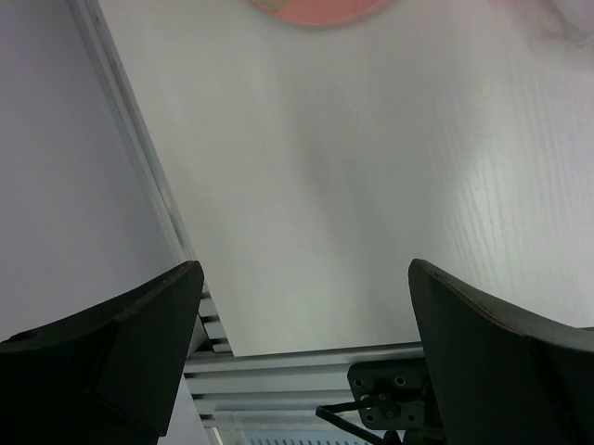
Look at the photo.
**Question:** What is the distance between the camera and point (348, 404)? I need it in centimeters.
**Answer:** roughly 35.9 centimeters

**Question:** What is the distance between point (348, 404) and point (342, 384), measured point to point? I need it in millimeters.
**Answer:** roughly 22 millimeters

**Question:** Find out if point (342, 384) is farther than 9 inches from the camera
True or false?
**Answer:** true

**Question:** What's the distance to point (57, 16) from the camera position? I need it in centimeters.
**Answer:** roughly 36.2 centimeters

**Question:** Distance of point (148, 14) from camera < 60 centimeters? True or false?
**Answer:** true

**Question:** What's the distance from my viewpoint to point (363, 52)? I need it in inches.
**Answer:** roughly 10.5 inches

